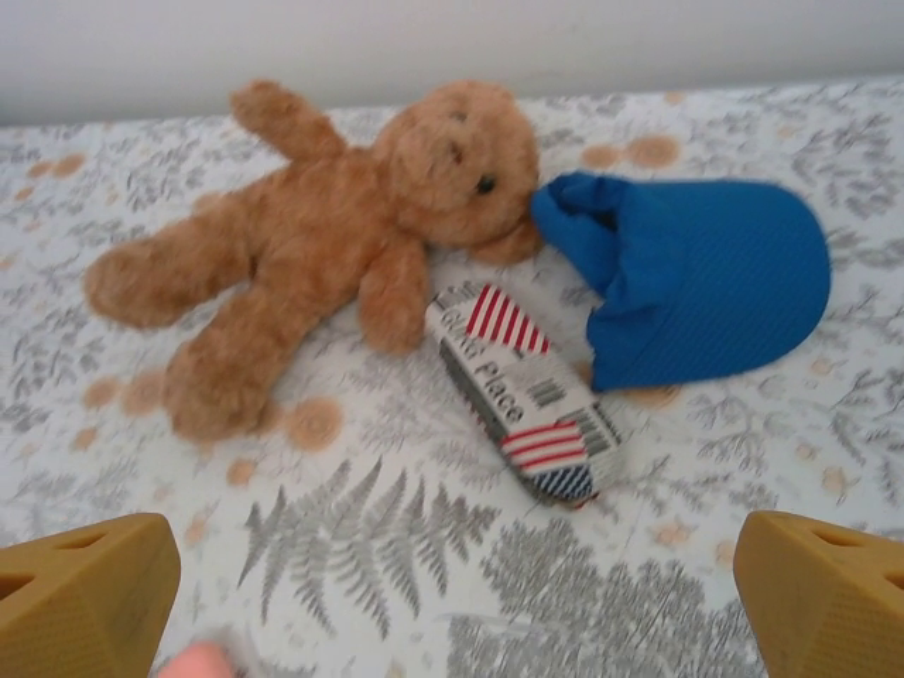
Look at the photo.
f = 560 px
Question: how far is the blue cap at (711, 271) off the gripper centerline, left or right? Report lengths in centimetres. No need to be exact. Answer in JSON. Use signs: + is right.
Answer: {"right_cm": 15}

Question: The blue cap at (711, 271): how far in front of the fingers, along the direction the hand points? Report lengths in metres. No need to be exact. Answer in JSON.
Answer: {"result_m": 0.24}

